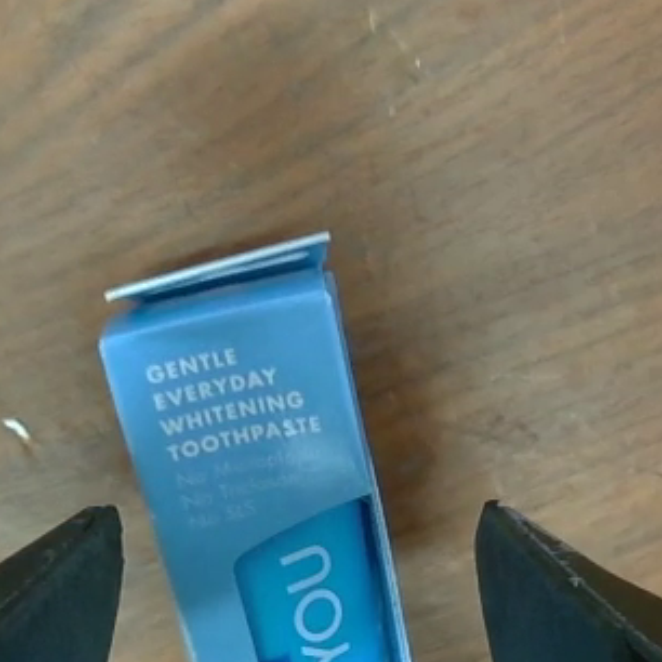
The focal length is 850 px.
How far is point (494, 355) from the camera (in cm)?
16.6
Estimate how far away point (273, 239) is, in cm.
15.7
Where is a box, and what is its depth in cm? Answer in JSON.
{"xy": [228, 364], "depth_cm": 13.1}
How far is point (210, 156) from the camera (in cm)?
15.2
